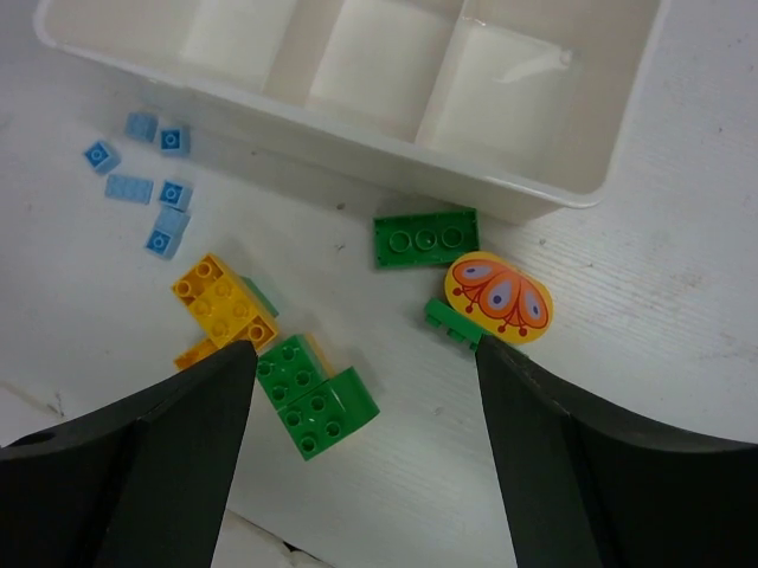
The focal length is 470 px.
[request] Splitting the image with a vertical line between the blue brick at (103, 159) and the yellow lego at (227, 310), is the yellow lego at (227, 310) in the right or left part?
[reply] Right
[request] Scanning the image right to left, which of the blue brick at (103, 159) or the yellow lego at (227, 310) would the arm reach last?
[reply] The blue brick
